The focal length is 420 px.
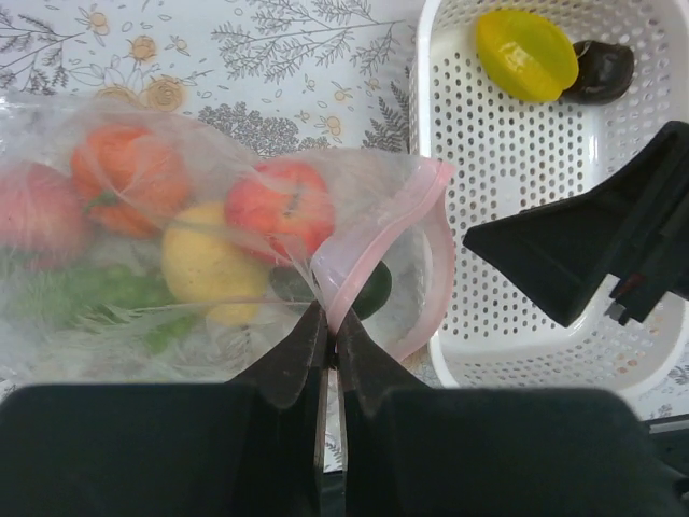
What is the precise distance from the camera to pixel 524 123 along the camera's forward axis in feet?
1.310

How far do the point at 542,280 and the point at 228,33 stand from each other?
1.012ft

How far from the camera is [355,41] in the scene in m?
0.368

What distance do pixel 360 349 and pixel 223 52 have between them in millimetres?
333

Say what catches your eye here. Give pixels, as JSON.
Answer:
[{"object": "dark green avocado", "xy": [371, 291]}, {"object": "pink zipper", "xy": [404, 210]}, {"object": "clear zip-top bag", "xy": [65, 119]}]

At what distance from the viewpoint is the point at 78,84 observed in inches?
13.04

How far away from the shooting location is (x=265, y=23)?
353 millimetres

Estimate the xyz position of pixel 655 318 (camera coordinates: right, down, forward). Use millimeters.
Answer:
(289, 50, 377)

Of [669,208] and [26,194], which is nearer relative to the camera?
[669,208]

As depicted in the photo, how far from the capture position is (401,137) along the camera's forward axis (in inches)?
15.10

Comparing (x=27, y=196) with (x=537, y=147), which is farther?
(x=537, y=147)

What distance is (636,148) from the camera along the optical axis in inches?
15.01

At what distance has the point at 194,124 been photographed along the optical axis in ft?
1.144

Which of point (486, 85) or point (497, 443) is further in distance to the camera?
point (486, 85)

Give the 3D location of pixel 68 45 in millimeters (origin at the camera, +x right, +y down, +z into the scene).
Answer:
(-210, -170, 327)

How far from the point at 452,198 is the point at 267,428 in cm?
37.9

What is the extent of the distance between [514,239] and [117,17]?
34.2cm

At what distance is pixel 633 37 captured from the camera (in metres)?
0.363
